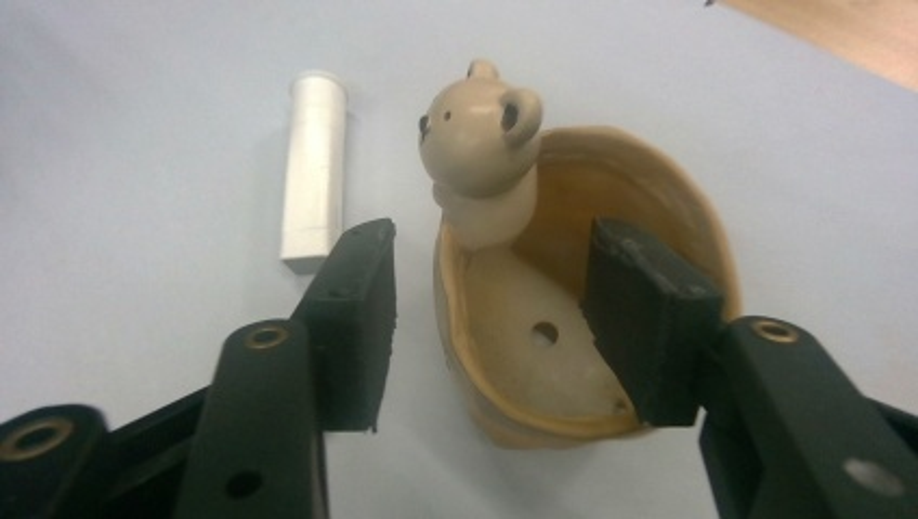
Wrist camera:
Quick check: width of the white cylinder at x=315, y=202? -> 2.1 centimetres.
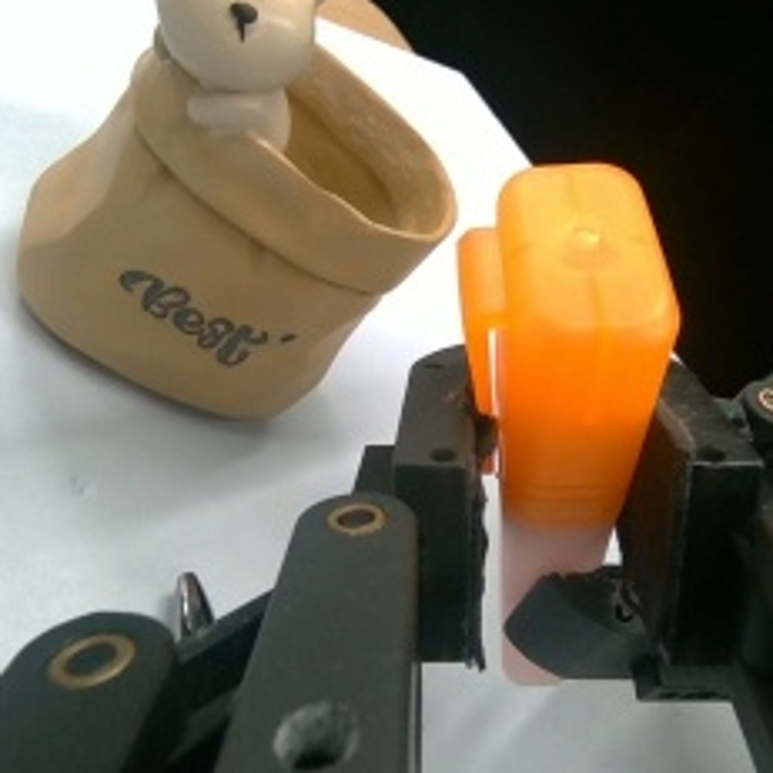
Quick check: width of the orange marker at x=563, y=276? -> 2.3 centimetres.
